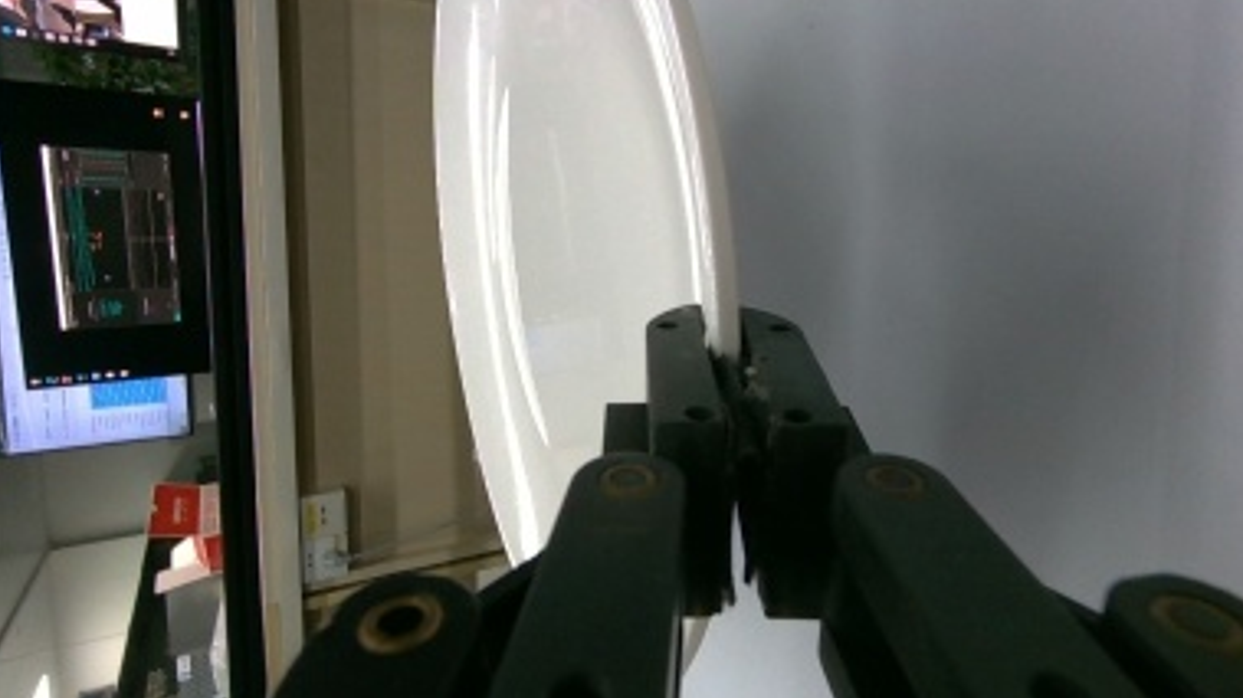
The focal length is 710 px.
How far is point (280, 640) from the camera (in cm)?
130.0
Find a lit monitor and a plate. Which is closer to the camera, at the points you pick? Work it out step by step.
Lit monitor: at (109, 237), depth: about 143.0 cm
Plate: at (572, 221), depth: about 20.5 cm
Compare the depths: 20.5 < 143.0
Closer: plate
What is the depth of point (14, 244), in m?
1.360
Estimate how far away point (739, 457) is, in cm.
8.5
